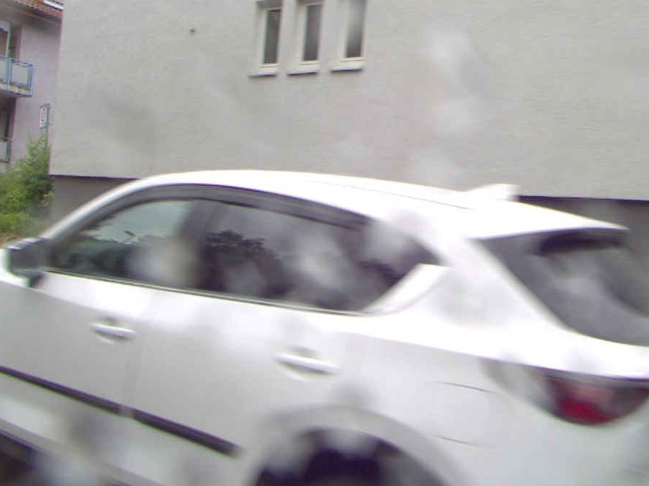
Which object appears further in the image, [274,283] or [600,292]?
[274,283]

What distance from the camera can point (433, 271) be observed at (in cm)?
230

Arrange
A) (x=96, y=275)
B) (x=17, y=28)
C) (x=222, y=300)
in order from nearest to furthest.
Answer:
(x=222, y=300) < (x=96, y=275) < (x=17, y=28)

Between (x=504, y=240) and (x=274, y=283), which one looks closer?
(x=504, y=240)

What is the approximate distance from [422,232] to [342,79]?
6.86 m

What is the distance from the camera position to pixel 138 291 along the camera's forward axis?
2.95m

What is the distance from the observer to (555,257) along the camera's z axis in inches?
87.3

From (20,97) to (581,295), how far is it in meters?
29.9

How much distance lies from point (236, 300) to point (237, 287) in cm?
8

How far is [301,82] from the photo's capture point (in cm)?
936

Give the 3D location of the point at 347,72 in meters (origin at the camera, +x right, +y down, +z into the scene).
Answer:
(0.30, -2.04, 8.93)

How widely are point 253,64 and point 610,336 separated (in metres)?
8.51

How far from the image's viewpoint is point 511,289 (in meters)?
2.16

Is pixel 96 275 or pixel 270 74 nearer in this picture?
pixel 96 275

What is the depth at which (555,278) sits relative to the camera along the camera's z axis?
206 cm

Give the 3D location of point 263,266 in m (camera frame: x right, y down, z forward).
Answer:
(-0.22, 0.08, 2.66)

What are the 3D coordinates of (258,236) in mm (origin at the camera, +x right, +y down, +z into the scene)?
(-245, -25, 2748)

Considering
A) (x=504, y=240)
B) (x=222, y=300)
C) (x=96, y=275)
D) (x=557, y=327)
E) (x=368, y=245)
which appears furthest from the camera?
(x=96, y=275)

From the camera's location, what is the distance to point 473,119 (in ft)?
25.9

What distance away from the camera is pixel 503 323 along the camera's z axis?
2.12 meters

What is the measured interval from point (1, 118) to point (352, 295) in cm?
3082

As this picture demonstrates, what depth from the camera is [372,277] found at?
2482 mm

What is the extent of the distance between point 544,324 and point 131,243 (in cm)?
184
